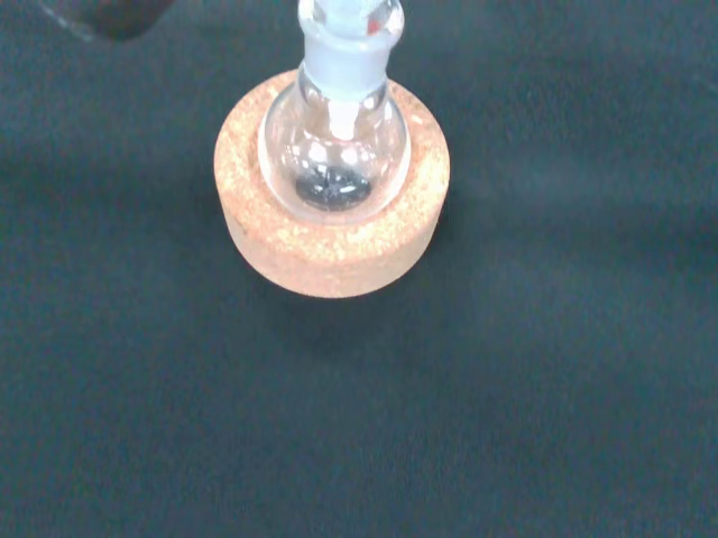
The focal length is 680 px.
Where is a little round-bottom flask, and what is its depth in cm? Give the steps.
Pixel: (334, 145)
Edge pixels: (267, 112), (401, 112)
Size in the image = 401 − 267 = 134 px
Real size ≈ 4.3 cm
Distance = focal length × real size / size in the image = 680 × 4.3 / 134 = 21.8 cm
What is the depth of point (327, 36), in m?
0.179
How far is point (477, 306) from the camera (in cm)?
24.2
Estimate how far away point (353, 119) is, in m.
0.206
